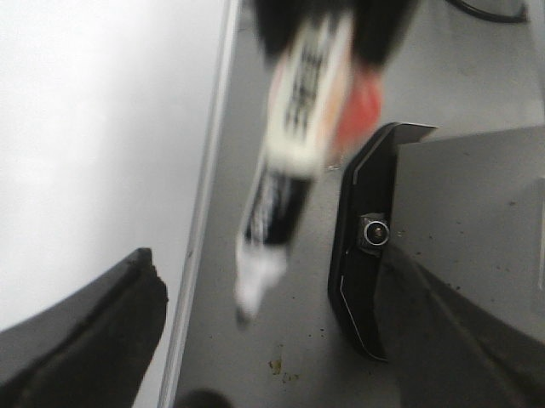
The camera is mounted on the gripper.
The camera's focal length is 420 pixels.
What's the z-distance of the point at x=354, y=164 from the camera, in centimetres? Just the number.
102.1
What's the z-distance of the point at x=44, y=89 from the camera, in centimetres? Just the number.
26.7
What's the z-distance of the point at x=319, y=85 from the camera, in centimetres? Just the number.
8.4
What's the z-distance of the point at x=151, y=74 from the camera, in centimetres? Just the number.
33.1
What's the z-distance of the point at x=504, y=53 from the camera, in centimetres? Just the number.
116.7
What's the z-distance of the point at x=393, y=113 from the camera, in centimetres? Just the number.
113.2
